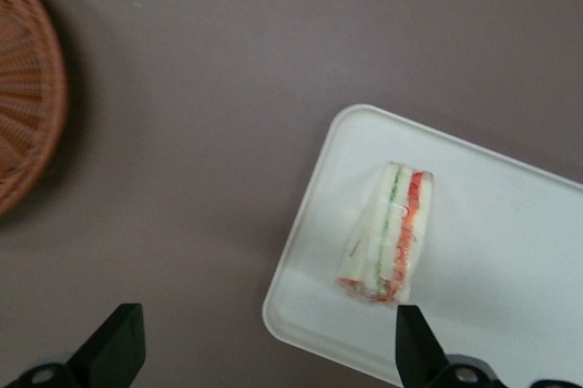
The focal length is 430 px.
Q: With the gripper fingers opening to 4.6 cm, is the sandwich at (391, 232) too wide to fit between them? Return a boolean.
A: true
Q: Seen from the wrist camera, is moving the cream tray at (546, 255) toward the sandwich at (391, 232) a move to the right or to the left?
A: left
